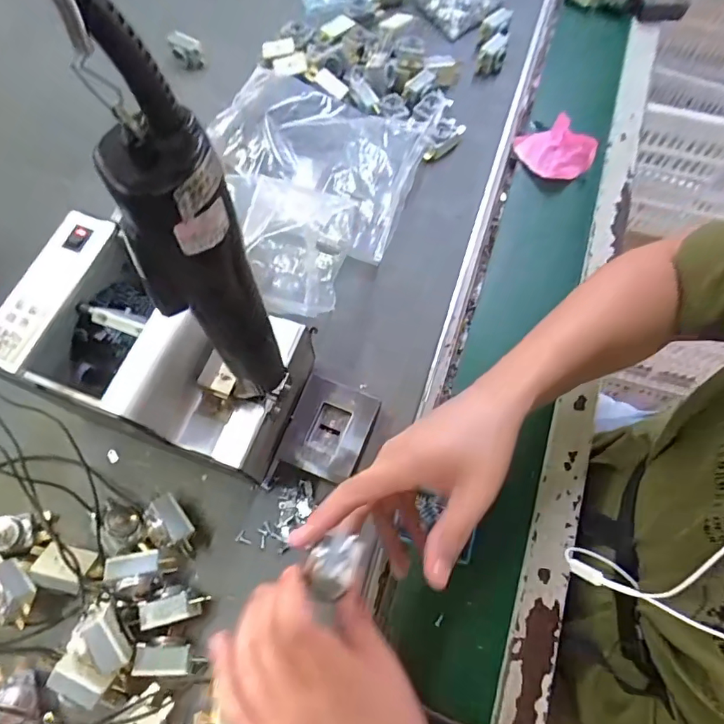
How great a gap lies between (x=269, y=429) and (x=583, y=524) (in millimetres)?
297

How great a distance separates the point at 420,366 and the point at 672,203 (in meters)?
0.84

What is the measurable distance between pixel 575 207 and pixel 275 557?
1.713 ft

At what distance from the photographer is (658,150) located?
91.3 cm

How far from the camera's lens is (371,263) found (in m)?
0.50

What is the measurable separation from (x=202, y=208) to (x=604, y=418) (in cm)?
53.9

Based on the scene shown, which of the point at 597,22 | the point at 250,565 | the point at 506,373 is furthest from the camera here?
the point at 597,22

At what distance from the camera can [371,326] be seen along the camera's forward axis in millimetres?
488

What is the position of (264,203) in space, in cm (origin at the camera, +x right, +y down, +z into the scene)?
(-9.6, -15.5, 48.1)

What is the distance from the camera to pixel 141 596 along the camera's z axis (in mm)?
369

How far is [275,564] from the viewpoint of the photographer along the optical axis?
396 mm

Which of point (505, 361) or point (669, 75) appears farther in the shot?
point (669, 75)

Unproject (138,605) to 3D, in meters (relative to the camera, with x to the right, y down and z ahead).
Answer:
(-0.168, 0.183, 0.368)

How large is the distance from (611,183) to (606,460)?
35.9cm

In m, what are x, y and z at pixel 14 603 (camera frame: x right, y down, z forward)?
(-0.250, 0.173, 0.352)

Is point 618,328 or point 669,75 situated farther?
point 669,75

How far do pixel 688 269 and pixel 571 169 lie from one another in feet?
0.91

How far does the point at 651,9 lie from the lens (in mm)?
751

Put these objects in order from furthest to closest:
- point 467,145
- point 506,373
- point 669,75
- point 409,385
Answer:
point 669,75 > point 467,145 > point 409,385 > point 506,373

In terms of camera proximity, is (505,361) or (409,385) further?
(409,385)

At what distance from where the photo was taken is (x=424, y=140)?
1.777 feet

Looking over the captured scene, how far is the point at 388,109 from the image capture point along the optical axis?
558 millimetres

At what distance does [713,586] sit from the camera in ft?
1.00
